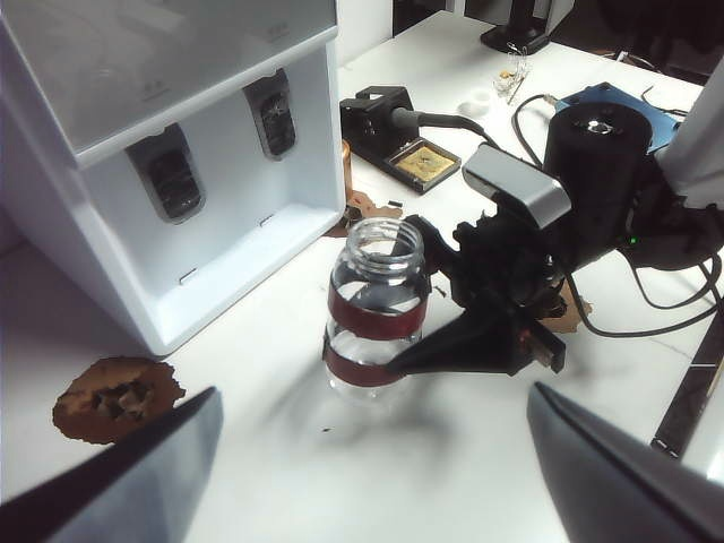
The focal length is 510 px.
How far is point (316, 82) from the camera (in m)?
0.43
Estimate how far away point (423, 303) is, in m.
0.31
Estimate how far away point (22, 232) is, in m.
0.53
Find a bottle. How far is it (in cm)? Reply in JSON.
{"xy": [378, 282], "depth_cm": 28.4}
